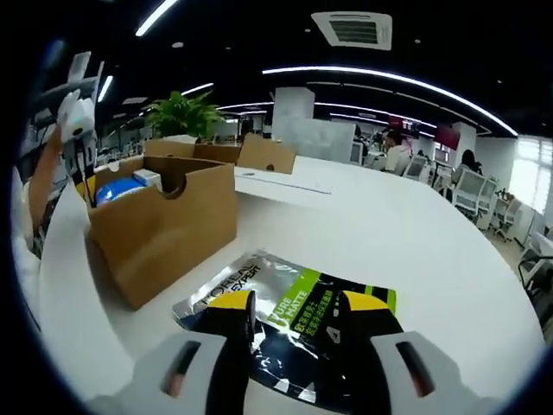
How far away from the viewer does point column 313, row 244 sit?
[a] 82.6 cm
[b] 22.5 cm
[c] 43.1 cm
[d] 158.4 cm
b
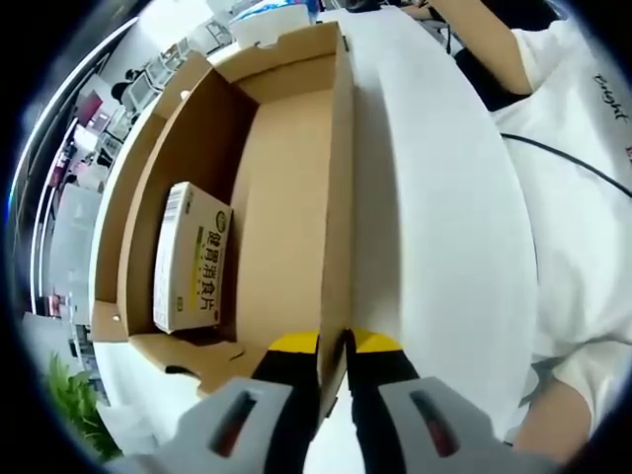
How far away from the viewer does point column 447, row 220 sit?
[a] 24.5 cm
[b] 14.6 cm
b
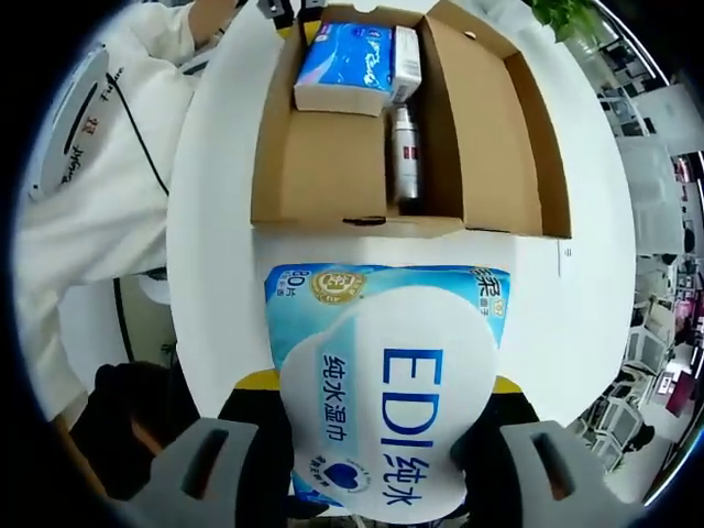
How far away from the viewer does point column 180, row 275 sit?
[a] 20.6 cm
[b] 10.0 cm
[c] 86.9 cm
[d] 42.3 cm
a
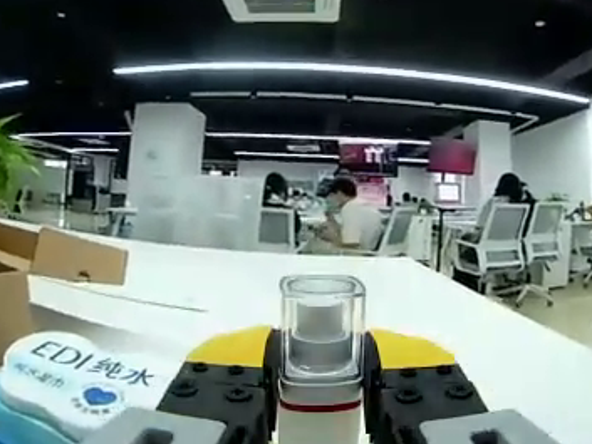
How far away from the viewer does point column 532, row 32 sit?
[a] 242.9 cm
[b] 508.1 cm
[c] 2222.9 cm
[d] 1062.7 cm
a
